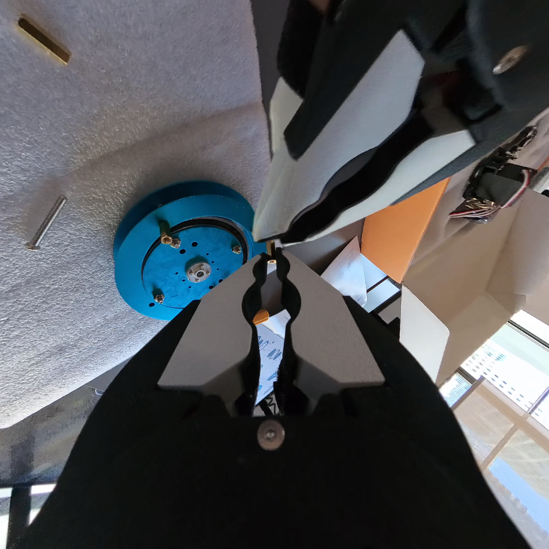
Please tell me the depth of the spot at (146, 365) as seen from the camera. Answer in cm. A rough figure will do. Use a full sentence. The z-distance from the camera to the spot at (146, 365) is 7 cm.
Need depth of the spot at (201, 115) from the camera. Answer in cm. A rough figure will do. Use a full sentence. The spot at (201, 115) lies at roughly 14 cm from the camera.
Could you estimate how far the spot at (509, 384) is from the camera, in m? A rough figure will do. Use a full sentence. The spot at (509, 384) is at a depth of 2.99 m.
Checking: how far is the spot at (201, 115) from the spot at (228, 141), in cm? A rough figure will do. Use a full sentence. From the spot at (201, 115) to the spot at (228, 141) it is 2 cm.
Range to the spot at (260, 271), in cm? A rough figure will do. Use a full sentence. Measured from the camera, the spot at (260, 271) is 12 cm away.
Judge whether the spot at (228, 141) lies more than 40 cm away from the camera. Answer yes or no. no
